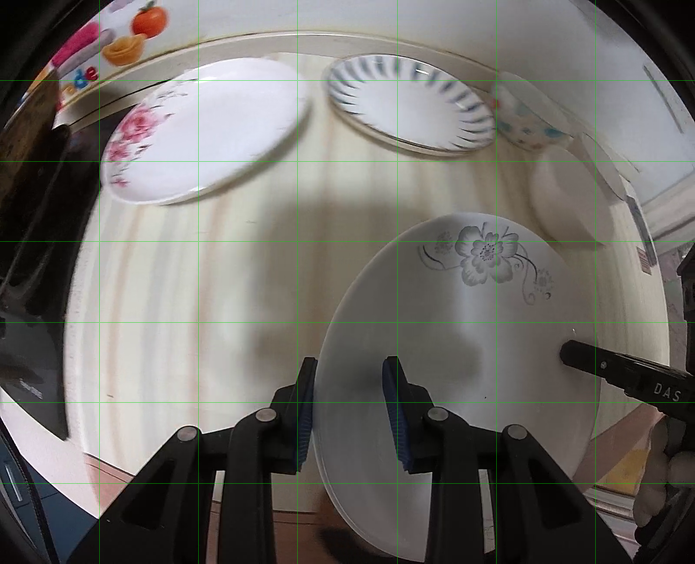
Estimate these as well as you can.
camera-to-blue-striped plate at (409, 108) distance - 0.240 metres
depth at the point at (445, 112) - 0.246 metres
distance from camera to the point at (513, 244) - 0.150 metres
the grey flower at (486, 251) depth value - 0.150 metres
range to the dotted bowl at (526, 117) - 0.197 metres
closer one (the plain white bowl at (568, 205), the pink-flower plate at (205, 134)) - the plain white bowl
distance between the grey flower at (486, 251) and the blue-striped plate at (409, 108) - 0.204 metres
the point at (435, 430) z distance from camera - 0.068 metres
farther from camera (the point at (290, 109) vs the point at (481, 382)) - the point at (290, 109)
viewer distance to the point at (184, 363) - 0.157 metres
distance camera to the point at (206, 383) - 0.156 metres
